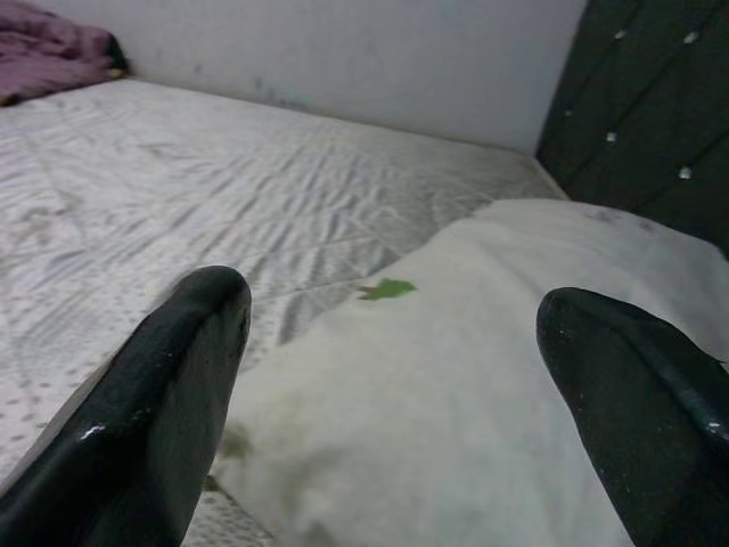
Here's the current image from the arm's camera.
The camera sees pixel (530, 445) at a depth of 0.243 m.
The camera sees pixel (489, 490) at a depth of 0.232 m.
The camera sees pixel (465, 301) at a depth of 0.340 m.
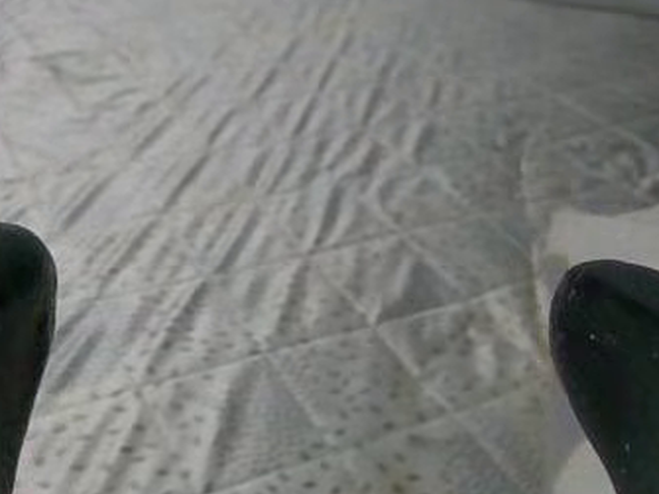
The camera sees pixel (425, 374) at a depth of 0.611 m.
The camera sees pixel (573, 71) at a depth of 1.108 m.
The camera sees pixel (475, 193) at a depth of 0.828 m.
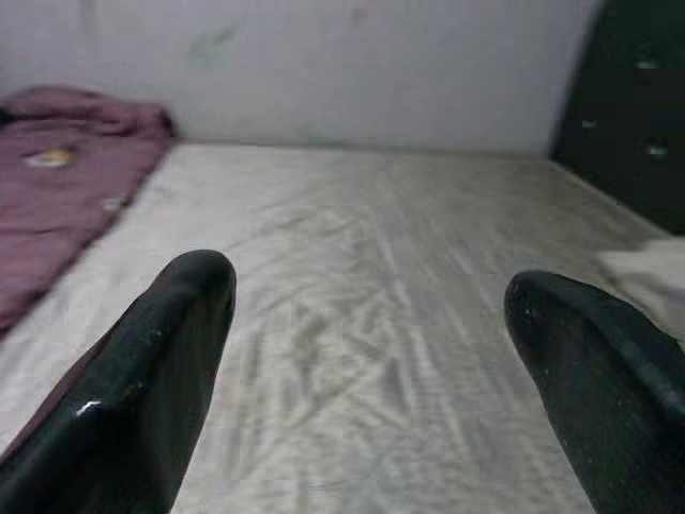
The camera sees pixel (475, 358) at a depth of 0.639 m.
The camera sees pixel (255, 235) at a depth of 0.890 m.
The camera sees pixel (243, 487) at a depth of 0.446 m.
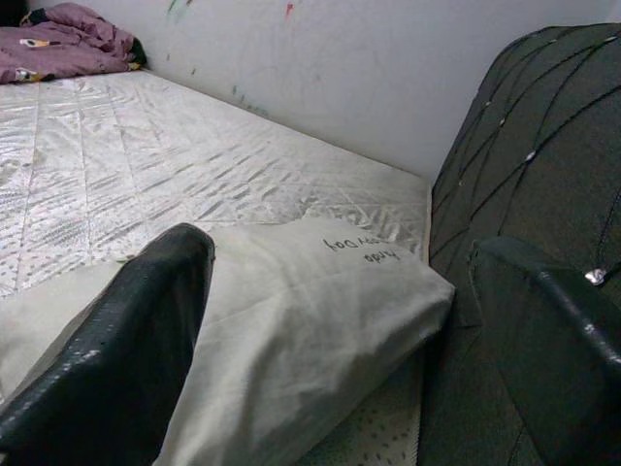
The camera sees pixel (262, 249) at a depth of 0.538 m.
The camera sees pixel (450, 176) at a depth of 1.156 m.
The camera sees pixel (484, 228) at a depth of 0.653 m.
